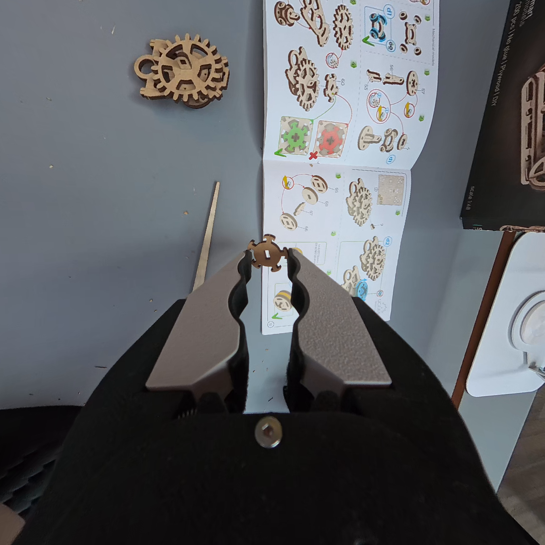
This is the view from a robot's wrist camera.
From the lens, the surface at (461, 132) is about 220 mm away.
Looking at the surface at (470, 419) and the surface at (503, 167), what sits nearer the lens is the surface at (503, 167).
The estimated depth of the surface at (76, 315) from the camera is 176 mm.
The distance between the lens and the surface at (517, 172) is 194 mm.
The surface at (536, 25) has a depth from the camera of 184 mm.
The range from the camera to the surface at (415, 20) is 178 mm.
